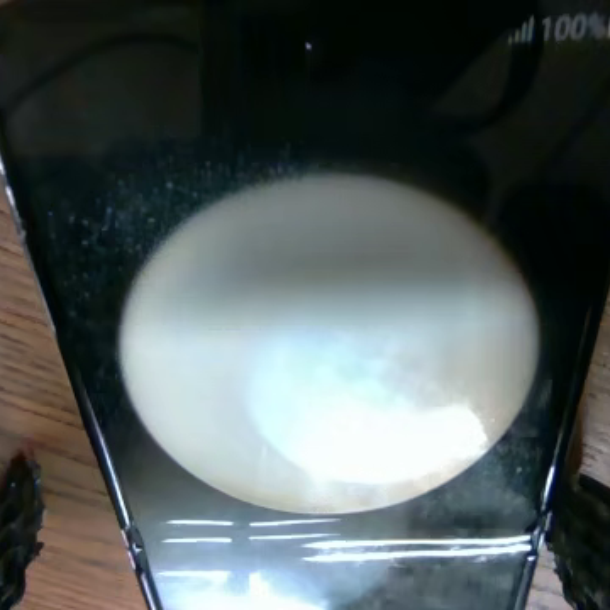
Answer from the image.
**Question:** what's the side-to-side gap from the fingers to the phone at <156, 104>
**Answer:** 0.016 meters to the left

